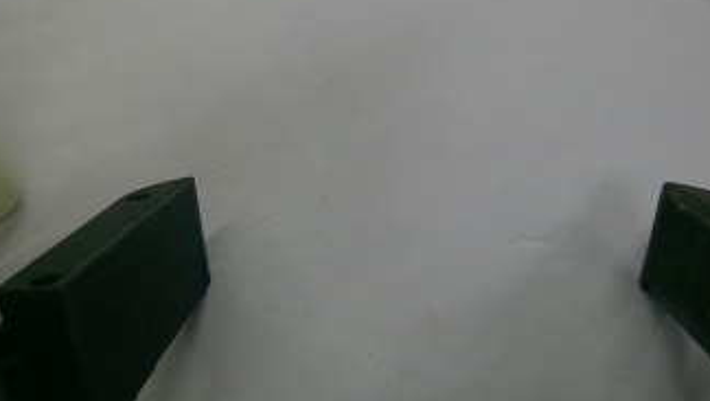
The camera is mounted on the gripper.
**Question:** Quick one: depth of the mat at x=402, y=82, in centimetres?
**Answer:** Roughly 12.0 cm from the viewpoint.

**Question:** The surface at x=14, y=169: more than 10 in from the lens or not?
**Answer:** no

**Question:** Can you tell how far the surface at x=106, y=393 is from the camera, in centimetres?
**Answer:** Its depth is about 6.5 cm.

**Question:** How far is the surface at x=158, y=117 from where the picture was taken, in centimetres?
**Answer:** Somewhere near 11.8 cm.

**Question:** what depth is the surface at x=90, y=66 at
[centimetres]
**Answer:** It's about 12.6 cm away.

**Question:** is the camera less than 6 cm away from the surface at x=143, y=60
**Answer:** no

